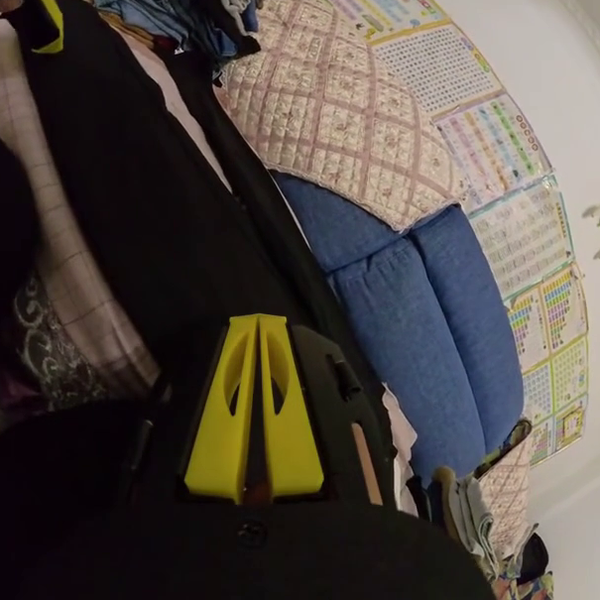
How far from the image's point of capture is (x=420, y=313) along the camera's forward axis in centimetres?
118.7

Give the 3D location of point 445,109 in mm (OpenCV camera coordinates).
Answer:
(1006, -1297, 1530)

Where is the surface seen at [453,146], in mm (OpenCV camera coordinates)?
(1039, -1036, 1583)

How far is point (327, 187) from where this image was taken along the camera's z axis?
42.87 inches

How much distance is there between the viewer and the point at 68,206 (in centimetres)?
22.6

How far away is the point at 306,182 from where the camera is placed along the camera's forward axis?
1101 mm

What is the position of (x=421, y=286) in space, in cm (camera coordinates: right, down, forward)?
(55.2, -7.0, 120.8)

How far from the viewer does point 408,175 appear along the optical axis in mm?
1132

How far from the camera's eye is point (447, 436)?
4.060ft

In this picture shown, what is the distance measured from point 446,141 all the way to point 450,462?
1930mm

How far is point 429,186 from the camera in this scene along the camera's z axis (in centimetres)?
116.4

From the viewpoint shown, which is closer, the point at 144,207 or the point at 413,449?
the point at 144,207

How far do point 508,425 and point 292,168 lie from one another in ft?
6.02

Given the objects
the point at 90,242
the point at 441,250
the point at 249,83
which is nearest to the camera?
the point at 90,242

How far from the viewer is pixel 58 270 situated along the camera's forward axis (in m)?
0.21

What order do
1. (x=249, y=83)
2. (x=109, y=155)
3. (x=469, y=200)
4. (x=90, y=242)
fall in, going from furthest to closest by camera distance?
(x=469, y=200) > (x=249, y=83) > (x=109, y=155) > (x=90, y=242)

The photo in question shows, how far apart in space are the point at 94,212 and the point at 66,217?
33 mm

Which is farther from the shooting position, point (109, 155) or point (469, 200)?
point (469, 200)

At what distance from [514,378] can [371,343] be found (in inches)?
38.35

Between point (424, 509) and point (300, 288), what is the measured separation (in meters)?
1.06

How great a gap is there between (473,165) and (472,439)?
1.70 m

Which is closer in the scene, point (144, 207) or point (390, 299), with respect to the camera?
point (144, 207)

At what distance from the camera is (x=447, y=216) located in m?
1.29
